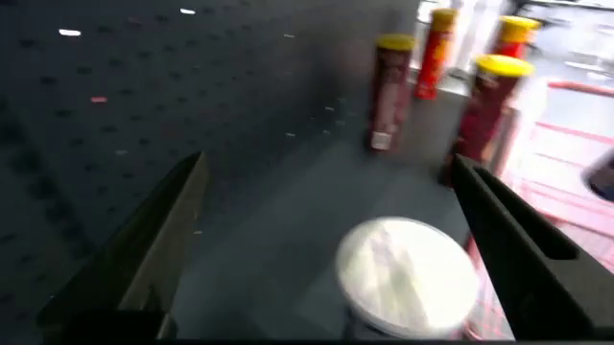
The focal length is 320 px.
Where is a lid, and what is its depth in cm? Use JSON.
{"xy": [390, 41], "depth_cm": 48.8}
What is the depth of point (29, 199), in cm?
24.3
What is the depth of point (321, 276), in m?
0.39
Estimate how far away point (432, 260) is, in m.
0.17
